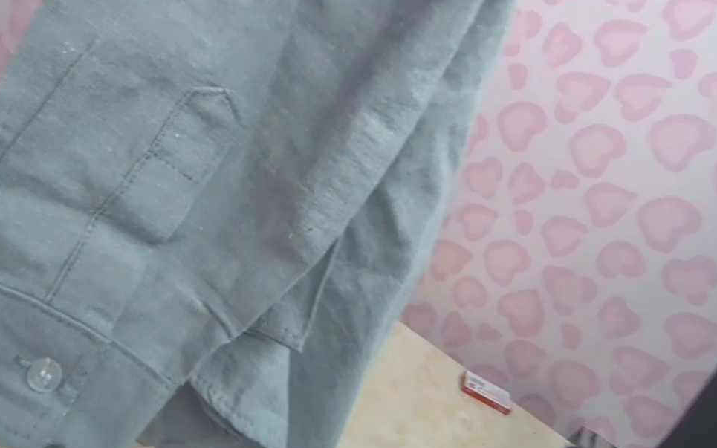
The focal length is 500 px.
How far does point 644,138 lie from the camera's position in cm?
72.5

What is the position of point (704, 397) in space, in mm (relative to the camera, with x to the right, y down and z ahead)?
(261, 122, 419)

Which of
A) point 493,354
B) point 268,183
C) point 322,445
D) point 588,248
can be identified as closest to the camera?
point 268,183

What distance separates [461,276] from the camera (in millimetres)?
881

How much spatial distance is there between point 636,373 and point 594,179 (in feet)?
0.884

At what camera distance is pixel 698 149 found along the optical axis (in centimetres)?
69.9

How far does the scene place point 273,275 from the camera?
18.2cm

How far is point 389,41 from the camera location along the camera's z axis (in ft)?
0.557

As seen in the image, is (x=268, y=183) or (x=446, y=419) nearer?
(x=268, y=183)

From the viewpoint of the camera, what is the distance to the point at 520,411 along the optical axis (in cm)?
78.6

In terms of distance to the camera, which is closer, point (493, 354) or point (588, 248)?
point (588, 248)

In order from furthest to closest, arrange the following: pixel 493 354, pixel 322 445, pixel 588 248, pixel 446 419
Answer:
pixel 493 354
pixel 588 248
pixel 446 419
pixel 322 445

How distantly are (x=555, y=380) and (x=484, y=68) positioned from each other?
0.746 meters

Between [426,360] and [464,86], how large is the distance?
2.182ft

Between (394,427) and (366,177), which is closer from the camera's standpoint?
(366,177)

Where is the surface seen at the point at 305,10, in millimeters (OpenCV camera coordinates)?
(-20, -73, 176)

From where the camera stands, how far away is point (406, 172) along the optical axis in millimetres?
196

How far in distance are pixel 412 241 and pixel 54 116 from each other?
0.135 m

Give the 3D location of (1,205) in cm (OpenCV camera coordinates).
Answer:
(-11.6, -0.6, 15.1)

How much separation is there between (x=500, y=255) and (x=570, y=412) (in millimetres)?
247

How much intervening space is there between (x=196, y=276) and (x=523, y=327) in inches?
29.43

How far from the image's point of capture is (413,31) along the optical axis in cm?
16.6

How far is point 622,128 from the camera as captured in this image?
73.4 cm
